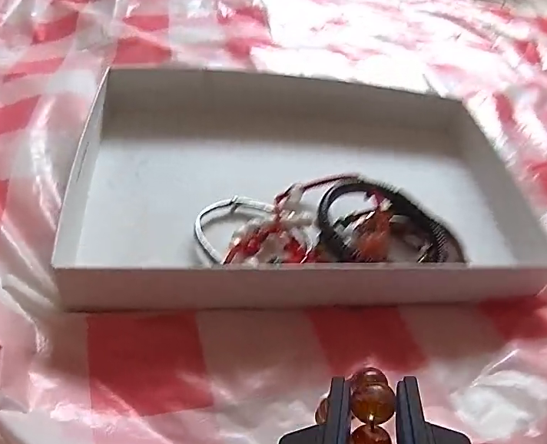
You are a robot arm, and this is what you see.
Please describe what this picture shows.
The picture shows a gripper and an open white box containing several bracelets or similar loops, set on a shiny red-and-white checked covering.
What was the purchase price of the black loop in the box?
The price of the black loop cannot be determined from the photo.
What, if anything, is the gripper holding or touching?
Amber-brown beads
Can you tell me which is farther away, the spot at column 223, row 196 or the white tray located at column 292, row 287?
Of the pair the spot at column 223, row 196 and the white tray located at column 292, row 287, the one farther out is the spot at column 223, row 196.
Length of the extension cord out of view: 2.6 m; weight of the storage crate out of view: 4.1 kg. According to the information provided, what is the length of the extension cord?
2.6 m
